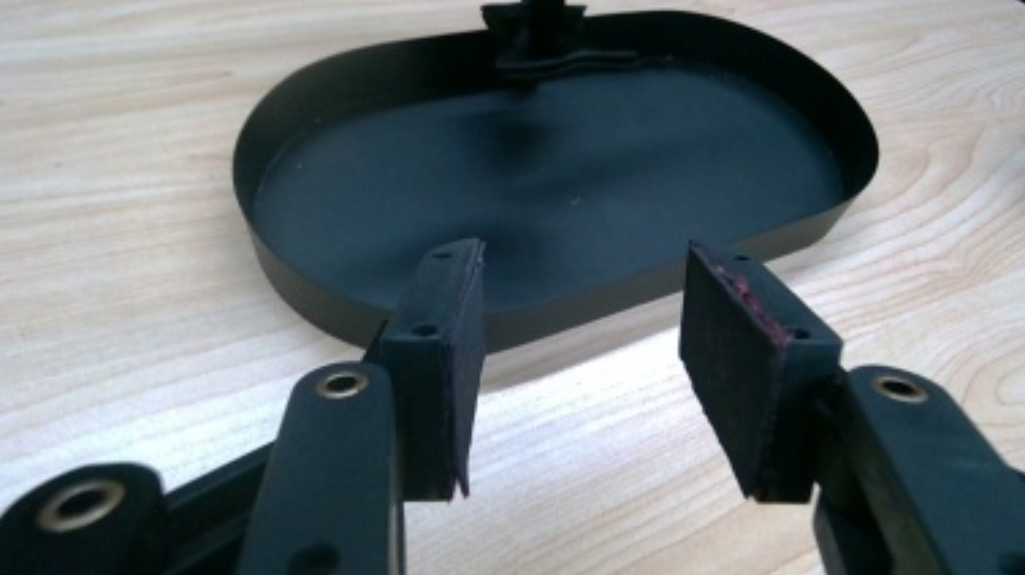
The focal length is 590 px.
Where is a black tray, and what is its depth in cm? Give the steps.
Position in the image: (408, 153)
Endpoints: (247, 220), (874, 142)
Span in the image = sqrt((874 - 247)**2 + (220 - 142)**2) = 632 px
Physical span ~ 29.3 cm
Distance = focal length * physical span / span in the image = 590 * 29.3 / 632 = 27.4 cm
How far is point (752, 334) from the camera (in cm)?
7.9
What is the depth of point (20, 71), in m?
0.267
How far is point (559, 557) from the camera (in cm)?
17.5
